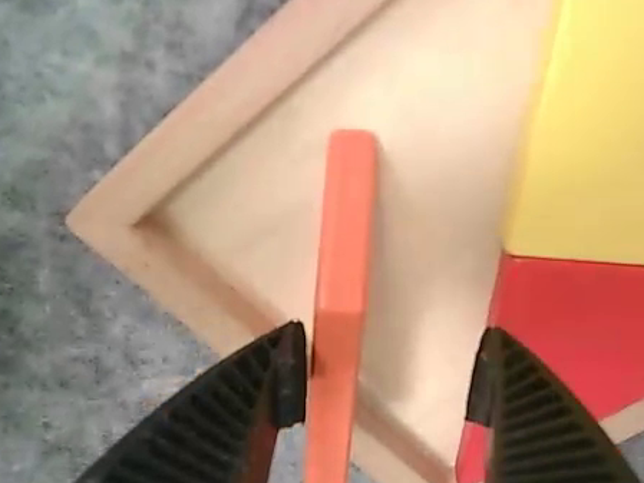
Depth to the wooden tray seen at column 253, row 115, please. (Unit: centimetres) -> Roughly 12.1 centimetres from the viewpoint.
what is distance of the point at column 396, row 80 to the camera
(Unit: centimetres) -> It's 11.8 centimetres away.
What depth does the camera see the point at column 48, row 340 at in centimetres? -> It's roughly 15.6 centimetres from the lens.
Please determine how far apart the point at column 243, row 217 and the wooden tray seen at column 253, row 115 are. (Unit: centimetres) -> Estimated: 2.4 centimetres.
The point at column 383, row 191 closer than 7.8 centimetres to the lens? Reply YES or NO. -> NO
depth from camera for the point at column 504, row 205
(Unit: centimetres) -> The depth is 12.8 centimetres.
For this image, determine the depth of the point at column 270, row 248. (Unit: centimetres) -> Roughly 13.9 centimetres from the viewpoint.
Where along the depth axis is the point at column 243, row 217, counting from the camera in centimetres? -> I'd say 13.6 centimetres.
